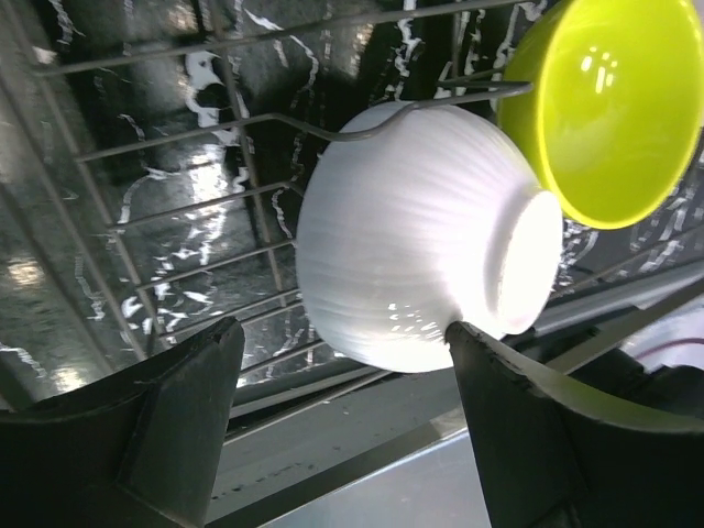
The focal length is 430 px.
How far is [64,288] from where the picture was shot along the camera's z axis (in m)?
0.20

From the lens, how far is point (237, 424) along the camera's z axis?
299mm

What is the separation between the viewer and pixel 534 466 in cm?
8.3

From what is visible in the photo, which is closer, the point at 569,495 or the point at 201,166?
the point at 569,495

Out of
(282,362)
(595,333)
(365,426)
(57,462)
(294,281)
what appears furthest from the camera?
(595,333)

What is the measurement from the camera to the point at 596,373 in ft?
1.35

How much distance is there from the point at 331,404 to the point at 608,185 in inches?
9.41

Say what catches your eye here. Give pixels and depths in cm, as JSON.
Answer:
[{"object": "ribbed white bowl", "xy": [418, 253], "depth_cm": 13.8}]

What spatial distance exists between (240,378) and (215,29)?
200 millimetres

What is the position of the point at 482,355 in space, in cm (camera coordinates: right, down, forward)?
(3.4, 2.3, 11.4)

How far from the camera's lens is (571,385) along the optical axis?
0.292 ft

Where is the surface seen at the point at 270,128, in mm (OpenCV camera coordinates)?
(-40, -67, 206)

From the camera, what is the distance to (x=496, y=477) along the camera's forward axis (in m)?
0.10

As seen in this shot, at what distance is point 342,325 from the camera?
155mm

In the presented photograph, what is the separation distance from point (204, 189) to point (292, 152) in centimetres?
4.7

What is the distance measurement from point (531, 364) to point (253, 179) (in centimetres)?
16.2

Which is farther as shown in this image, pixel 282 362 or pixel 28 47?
pixel 282 362

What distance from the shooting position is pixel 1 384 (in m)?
0.21
